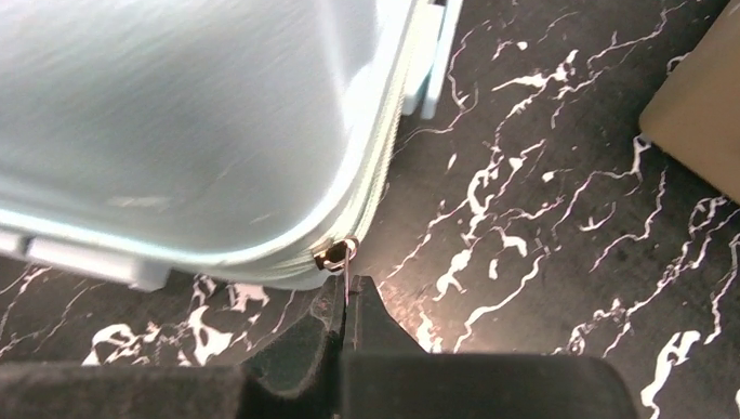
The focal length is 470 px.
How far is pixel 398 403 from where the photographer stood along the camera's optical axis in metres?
0.031

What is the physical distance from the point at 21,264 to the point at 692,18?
17.68 inches

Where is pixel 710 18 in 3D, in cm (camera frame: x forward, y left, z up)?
(31.9, -23.2, 12.9)

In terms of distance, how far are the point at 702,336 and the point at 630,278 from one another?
0.168 ft

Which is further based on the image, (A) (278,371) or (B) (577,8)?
(B) (577,8)

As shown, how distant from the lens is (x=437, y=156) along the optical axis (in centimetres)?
28.7

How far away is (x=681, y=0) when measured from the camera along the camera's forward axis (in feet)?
1.058

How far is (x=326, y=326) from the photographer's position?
98mm

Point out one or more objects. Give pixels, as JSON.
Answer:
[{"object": "shell", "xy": [132, 108]}]

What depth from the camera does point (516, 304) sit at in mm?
264

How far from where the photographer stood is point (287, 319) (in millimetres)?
258

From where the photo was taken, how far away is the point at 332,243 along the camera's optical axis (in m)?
0.135

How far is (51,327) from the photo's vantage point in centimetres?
25.4

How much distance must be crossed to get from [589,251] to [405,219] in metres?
0.110

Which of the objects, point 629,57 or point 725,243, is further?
point 629,57

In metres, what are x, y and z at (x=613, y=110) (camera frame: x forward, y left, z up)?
(0.298, -0.155, 0.063)

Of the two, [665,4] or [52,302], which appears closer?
[52,302]
